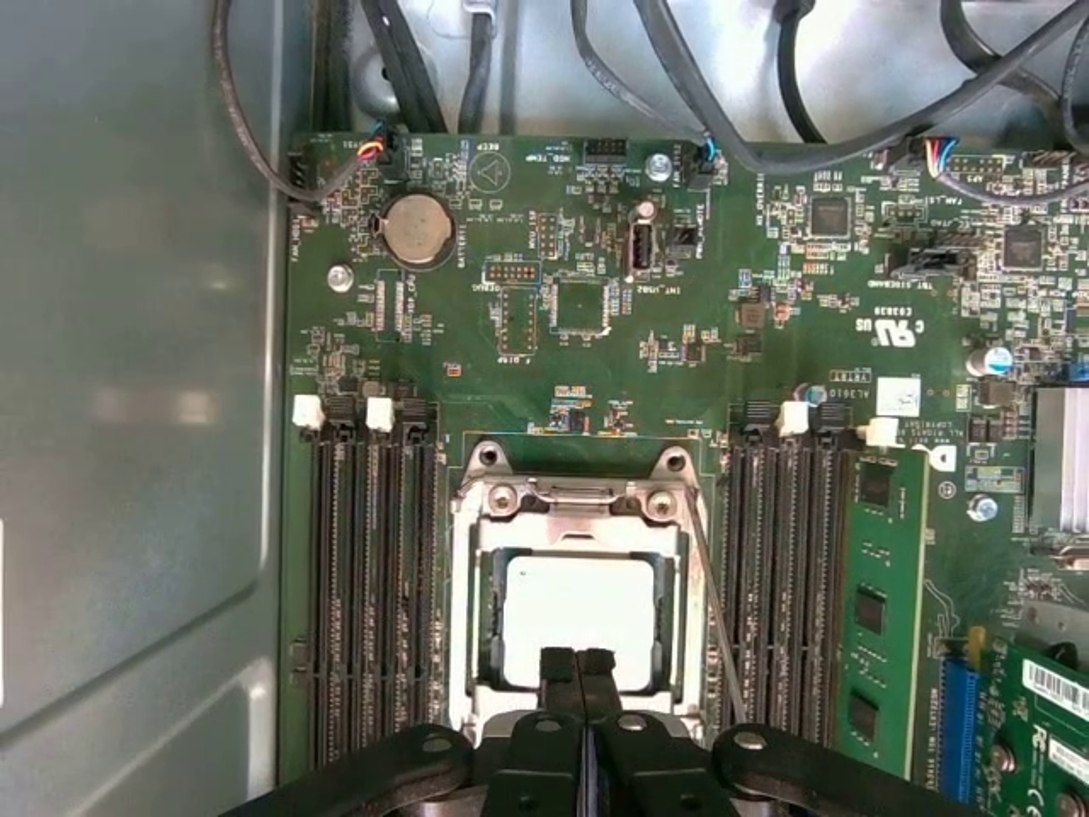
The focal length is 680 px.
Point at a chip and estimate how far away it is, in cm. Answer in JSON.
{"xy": [1023, 254], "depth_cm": 19.9}
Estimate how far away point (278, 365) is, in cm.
20.1
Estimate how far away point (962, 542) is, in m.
0.201
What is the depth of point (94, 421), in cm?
12.4
